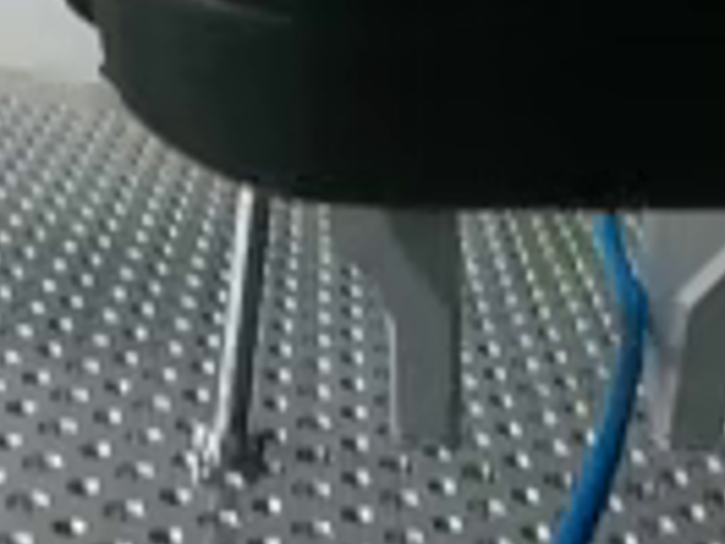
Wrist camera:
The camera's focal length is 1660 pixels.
The depth of the spot at <194, 491> is 367 millimetres.
When the spot at <266, 431> and the spot at <216, 288> are compared by camera distance, the farther is the spot at <216, 288>.
A string stretched from the spot at <96, 107> to the spot at <546, 233> would measure 213 millimetres.
The spot at <562, 403> is at a depth of 448 millimetres.
The scene depth at the spot at <96, 107> is 713 millimetres.
The distance between the lens and the spot at <546, 233> is 613 millimetres.
